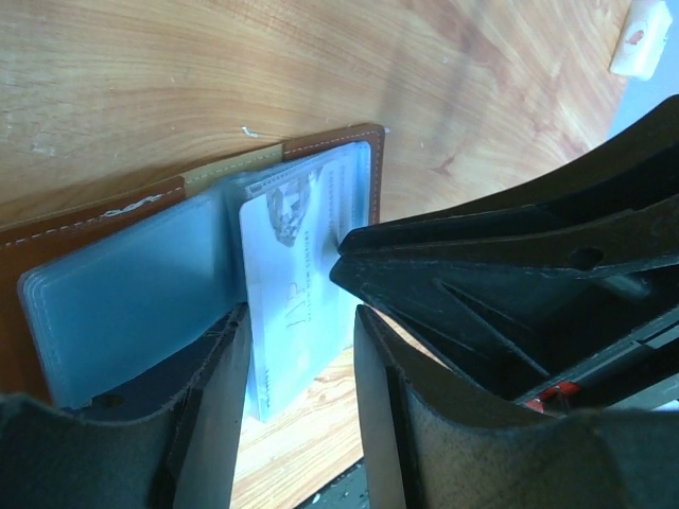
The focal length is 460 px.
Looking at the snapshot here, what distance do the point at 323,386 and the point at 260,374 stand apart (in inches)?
3.33

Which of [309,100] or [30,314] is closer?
[30,314]

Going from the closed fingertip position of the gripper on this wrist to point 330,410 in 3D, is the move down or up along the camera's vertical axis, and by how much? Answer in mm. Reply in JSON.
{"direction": "down", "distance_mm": 68}

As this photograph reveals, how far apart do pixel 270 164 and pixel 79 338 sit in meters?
0.077

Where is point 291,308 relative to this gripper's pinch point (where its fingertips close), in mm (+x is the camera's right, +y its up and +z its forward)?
(-5, 0, 16)

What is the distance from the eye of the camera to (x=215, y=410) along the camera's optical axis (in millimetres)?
84

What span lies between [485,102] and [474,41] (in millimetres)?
45

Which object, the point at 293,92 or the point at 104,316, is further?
the point at 293,92

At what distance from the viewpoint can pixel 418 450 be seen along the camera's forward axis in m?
0.065

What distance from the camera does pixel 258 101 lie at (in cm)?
13.9

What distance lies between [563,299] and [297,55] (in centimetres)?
11.4

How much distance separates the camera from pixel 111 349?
0.109 m

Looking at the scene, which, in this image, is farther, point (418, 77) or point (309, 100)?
point (418, 77)

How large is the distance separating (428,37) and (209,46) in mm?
119

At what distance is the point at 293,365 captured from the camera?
0.577 ft

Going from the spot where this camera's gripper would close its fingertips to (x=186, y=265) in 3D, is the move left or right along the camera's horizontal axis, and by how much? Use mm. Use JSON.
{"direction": "left", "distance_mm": 30}

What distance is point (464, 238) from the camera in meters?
0.168

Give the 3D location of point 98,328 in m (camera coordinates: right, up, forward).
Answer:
(-0.058, -0.018, 0.105)

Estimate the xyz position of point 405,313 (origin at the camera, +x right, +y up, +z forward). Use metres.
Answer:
(0.024, -0.022, 0.171)

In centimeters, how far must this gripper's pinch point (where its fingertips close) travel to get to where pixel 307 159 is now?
5.2

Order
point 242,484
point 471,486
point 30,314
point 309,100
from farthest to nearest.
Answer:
point 242,484, point 309,100, point 30,314, point 471,486

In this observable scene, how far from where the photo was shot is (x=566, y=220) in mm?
159

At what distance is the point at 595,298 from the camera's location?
14.5cm

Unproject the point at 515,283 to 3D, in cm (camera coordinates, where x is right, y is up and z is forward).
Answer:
(5.5, -0.9, 15.0)

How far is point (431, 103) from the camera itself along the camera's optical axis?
227 mm

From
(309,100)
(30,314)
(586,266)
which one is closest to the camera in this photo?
(30,314)

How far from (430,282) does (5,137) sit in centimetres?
12.6
